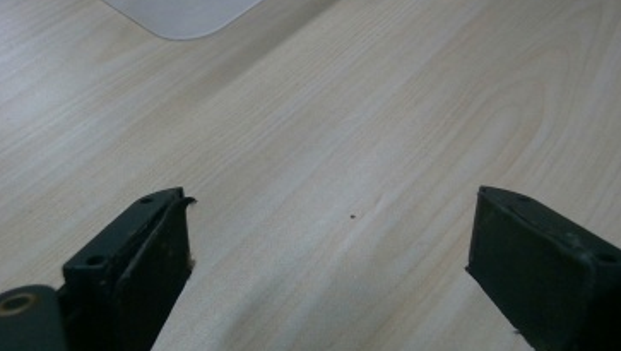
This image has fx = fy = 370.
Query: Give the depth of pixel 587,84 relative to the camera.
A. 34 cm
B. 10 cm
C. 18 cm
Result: C. 18 cm
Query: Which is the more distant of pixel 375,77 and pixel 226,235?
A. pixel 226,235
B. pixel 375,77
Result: B. pixel 375,77
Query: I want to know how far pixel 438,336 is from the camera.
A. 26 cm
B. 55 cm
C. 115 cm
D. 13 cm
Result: D. 13 cm
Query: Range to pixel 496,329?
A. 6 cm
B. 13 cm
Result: B. 13 cm
